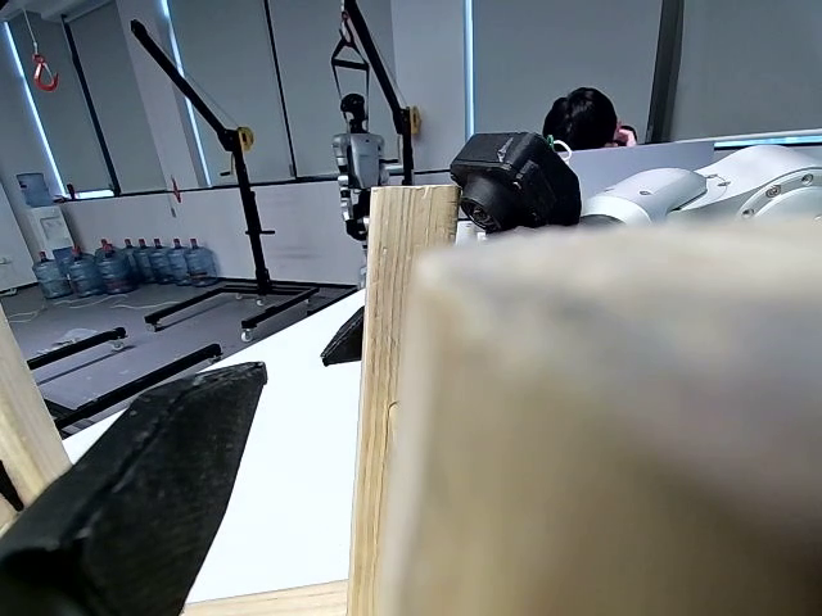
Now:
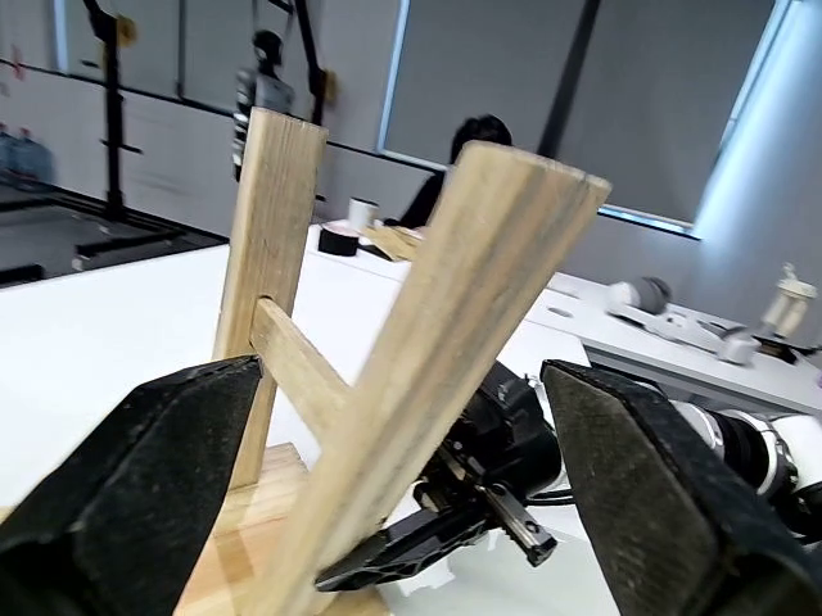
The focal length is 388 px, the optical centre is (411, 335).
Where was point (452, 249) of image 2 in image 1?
moved
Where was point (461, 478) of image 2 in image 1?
moved
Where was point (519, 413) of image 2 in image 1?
moved
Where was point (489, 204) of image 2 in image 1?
moved
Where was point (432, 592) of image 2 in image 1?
out of view
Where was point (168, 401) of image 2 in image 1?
on the gripper
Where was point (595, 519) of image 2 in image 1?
on the gripper
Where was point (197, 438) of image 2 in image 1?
on the gripper
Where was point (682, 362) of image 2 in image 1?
out of view
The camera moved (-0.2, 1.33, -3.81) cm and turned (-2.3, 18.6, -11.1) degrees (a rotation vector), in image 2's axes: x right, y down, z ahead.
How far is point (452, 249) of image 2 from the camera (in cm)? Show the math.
In image 1: it moved, so can't triangulate
Depth by eye: about 10.4 cm
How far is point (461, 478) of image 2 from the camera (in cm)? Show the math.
In image 1: it moved, so can't triangulate
Depth by eye: about 19.9 cm
